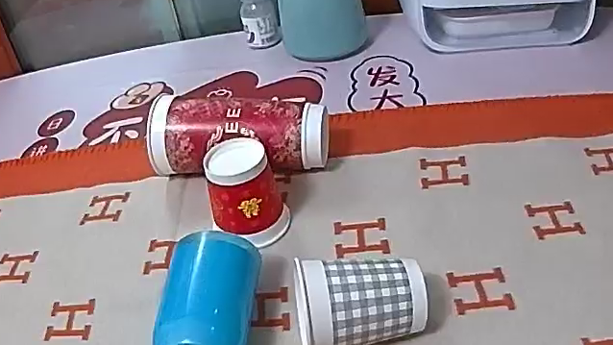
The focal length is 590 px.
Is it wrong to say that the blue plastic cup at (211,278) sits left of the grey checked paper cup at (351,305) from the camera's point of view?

No.

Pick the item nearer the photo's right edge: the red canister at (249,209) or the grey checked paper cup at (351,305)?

The grey checked paper cup.

